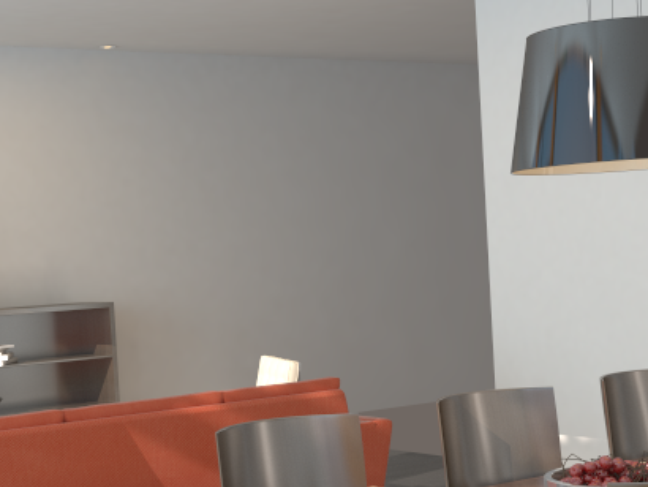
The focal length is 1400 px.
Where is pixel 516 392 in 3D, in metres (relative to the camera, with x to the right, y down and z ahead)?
(0.60, 0.47, 4.40)

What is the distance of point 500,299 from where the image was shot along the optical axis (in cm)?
872

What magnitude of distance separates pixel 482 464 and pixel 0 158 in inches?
278

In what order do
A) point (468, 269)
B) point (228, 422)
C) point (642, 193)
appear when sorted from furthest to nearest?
point (468, 269) > point (642, 193) > point (228, 422)

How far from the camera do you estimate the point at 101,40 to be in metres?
10.7

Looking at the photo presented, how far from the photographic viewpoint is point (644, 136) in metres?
3.39

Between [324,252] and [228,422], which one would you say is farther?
[324,252]

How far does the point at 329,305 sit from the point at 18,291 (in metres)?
2.96

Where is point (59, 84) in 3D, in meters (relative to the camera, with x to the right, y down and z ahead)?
(-2.07, -1.24, 10.93)

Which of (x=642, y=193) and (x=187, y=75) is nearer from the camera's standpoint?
(x=642, y=193)

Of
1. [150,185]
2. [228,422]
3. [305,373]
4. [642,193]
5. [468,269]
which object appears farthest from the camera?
[468,269]

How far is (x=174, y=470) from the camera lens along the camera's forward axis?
19.3ft

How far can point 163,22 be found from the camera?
33.1 ft

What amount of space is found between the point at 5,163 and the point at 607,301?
489 cm

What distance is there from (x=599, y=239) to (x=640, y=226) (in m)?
0.31

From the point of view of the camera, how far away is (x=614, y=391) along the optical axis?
4701 mm

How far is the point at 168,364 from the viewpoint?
1139cm

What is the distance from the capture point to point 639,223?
7817 mm

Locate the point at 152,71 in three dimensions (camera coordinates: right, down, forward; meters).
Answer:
(-1.40, -1.39, 11.42)

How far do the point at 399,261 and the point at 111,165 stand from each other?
303 cm

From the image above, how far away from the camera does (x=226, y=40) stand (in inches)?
435

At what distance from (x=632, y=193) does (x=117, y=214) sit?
4.73 m
